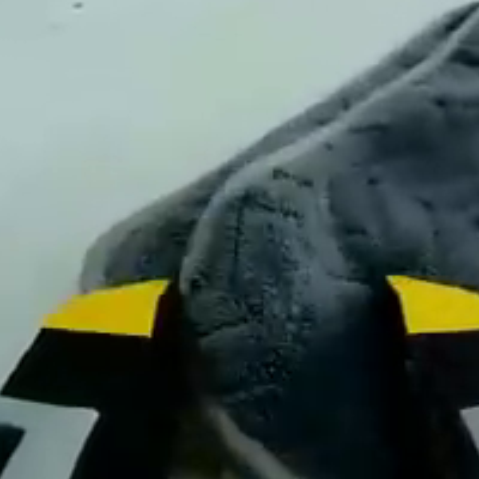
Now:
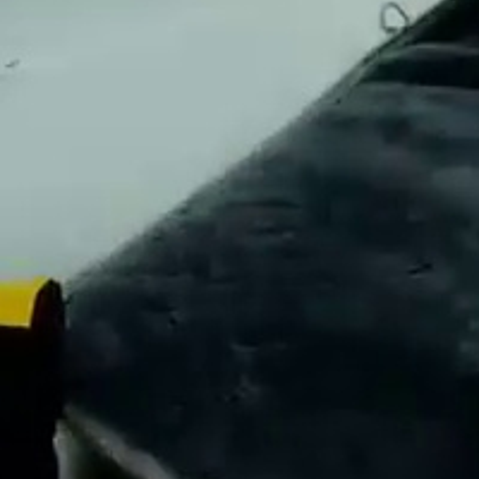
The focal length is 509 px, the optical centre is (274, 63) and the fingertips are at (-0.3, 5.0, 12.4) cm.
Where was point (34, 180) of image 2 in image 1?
[100, 121]
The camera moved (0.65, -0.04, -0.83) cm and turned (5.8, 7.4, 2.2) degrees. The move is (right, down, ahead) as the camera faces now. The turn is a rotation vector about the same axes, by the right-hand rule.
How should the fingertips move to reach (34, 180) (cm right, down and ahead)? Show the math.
Match in image 1: (100, 121)
Lens distortion: too large to triangulate
Depth ≈ 23.5 cm
Right of the camera ≈ -12.3 cm
Down from the camera ≈ 6.0 cm
From the fingertips = (right, down, depth) − fingertips = (-12.3, 6.0, 23.5) − (-0.3, 5.0, 12.4) = (-12.0, 1.0, 11.1) cm
Is that point where the fingertips would close? no
